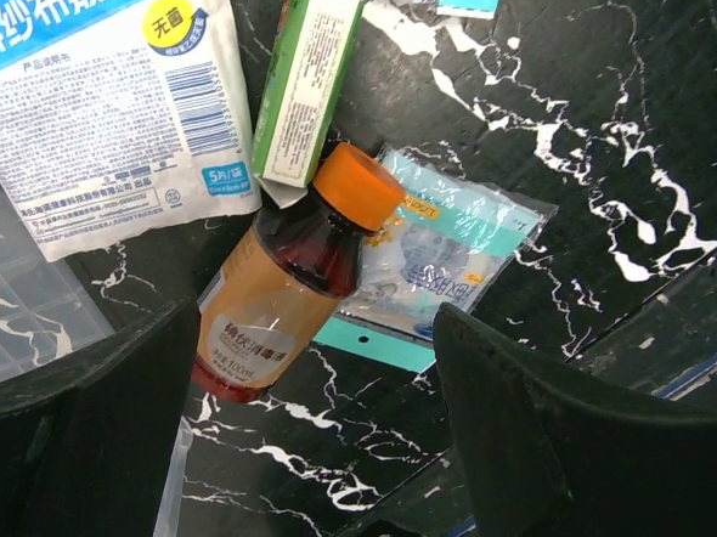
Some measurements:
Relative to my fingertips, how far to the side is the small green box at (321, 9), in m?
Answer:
right 0.002
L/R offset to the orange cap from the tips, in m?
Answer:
right 0.011
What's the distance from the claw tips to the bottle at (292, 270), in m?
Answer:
0.014
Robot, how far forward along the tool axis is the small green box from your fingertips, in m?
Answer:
0.046
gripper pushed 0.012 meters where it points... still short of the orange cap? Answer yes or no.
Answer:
yes
